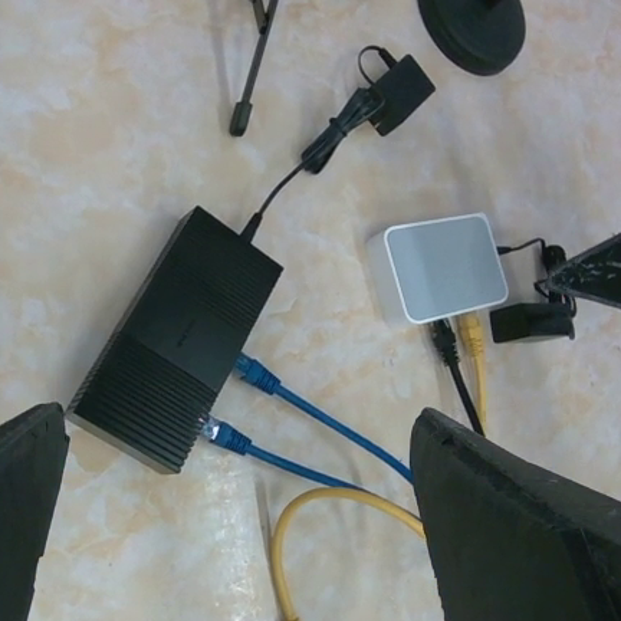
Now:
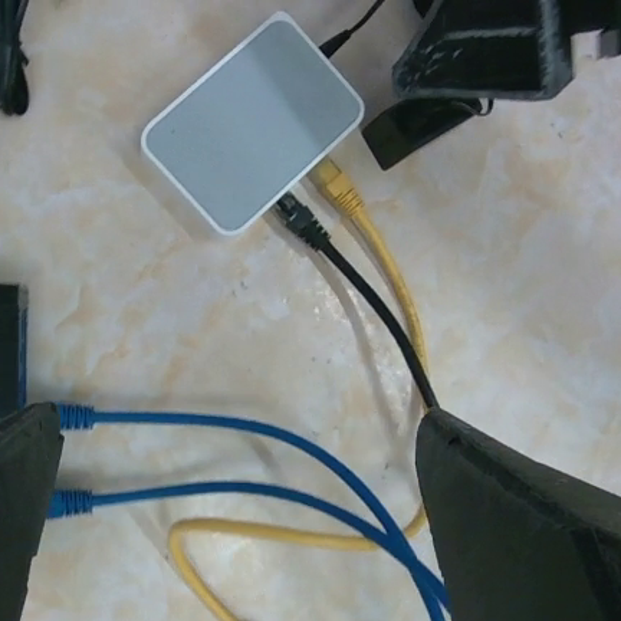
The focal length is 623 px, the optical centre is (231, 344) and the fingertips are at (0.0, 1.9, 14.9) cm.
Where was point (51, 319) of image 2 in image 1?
[269, 308]
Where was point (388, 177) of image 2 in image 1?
[494, 348]
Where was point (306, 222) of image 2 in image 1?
[448, 343]
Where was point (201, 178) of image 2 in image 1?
[409, 277]
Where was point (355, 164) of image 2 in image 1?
[481, 328]
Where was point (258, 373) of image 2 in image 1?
[377, 424]
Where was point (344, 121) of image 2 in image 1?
[495, 296]
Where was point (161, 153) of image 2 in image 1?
[392, 248]
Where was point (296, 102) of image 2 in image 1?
[476, 268]
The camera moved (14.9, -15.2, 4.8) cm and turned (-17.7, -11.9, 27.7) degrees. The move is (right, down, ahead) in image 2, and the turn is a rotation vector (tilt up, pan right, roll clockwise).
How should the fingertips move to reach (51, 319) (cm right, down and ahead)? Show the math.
Same point in image 1: (269, 308)
Lens distortion: small
Without the rotation = (269, 308) rotated by (17.7, 11.9, -27.7) degrees = (333, 59)
Shift in x = 333 - 51 = 282 px
Pixels from centre = 333 - 231 = 102 px
Depth = (focal length · move right - pixels from centre · move ahead) / shift = (623 · 14.9 - 102 · 4.8) / 282 = (9282.7 - 489.6) / 282 = 8793.1 / 282 = 31.2 cm
Right of the camera = (x - centre x) · depth / focal length = (51 - 231) · 31.2 / 623 = -9.0 cm
Down from the camera = (y - centre y) · depth / focal length = (319 - 344) · 31.2 / 623 = -1.3 cm
Offset = (right, down, depth) - fingertips = (-9.0, -1.3, 31.2) - (0.0, 1.9, 14.9) = (-9.0, -3.2, 16.3) cm
Would closing now pinch that exact spot? no
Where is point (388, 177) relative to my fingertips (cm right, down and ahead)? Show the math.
Same point in image 1: (494, 348)
Lens distortion: small
Without the rotation = (494, 348) rotated by (17.7, 11.9, -27.7) degrees = (604, -44)
Shift in y = -44 - 177 = -221 px
Pixels from centre = -44 - 344 = -388 px
Depth = (focal length · move down - pixels from centre · move ahead) / shift = (623 · (-15.2) - (-388) · 4.8) / (-221) = (-9469.6 - (-1862.4)) / (-221) = -7607.2 / (-221) = 34.4 cm
Right of the camera = (x - centre x) · depth / focal length = (388 - 231) · 34.4 / 623 = 8.7 cm
Down from the camera = (y - centre y) · depth / focal length = (177 - 344) · 34.4 / 623 = -9.2 cm
Offset = (right, down, depth) - fingertips = (8.7, -9.2, 34.4) - (0.0, 1.9, 14.9) = (8.7, -11.1, 19.5) cm
Would closing now pinch that exact spot? no
